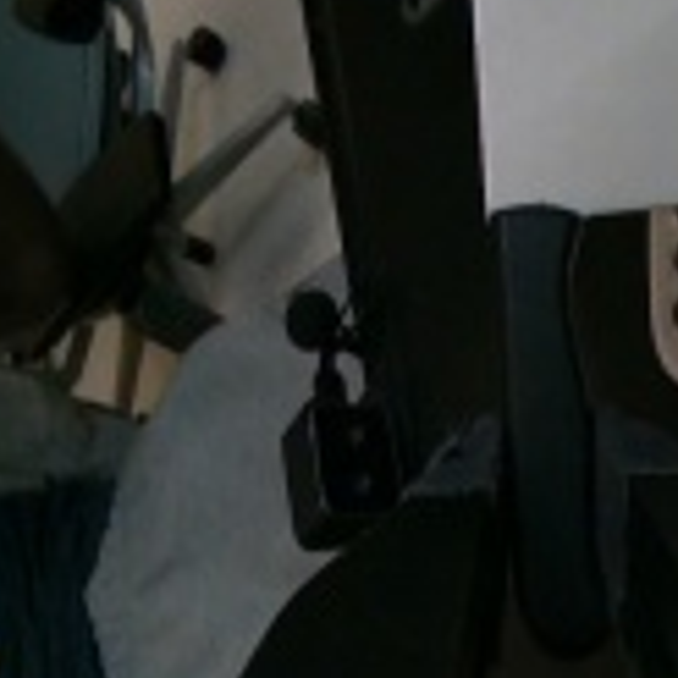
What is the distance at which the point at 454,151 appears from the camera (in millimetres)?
544

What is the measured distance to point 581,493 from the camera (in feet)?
0.41

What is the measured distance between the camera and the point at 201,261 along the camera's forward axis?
285.1cm

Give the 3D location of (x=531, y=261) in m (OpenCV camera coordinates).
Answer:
(0.029, -0.009, 0.127)

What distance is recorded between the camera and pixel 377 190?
59.8cm

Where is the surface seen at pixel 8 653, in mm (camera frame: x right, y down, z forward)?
(-361, 261, 1014)

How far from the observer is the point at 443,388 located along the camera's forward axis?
521mm

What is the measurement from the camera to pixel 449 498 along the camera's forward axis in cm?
10.9

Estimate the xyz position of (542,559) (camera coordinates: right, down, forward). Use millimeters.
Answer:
(30, 24, 124)

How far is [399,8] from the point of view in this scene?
0.61 metres

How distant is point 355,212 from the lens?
615 mm

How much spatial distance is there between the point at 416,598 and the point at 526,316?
48mm

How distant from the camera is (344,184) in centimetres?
63.0
